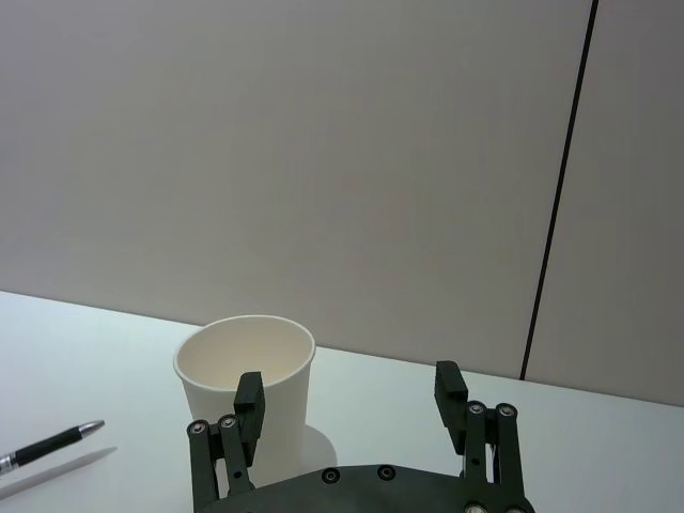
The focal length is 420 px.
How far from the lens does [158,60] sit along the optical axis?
41.4cm

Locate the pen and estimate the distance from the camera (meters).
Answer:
[48,442], 0.301 meters

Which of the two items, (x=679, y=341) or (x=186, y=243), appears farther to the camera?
(x=186, y=243)

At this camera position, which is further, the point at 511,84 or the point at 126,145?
the point at 126,145

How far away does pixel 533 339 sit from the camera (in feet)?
1.33

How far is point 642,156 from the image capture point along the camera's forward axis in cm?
32.7

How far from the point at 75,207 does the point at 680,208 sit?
0.62 m

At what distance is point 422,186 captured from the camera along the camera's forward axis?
385mm

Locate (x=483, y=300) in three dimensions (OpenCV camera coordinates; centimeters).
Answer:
(13.9, 4.3, 40.6)

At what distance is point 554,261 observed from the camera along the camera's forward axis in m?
0.37

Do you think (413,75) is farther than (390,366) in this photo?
No

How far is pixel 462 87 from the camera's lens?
0.35 m

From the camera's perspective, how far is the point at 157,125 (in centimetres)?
44.0

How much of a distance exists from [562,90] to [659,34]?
0.220ft

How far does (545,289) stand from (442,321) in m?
0.10

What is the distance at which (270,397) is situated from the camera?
238 millimetres

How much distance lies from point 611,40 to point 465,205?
0.16m

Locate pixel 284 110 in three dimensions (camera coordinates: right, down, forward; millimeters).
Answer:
(-52, -138, 397)

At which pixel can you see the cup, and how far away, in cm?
(283, 418), 25.3 cm
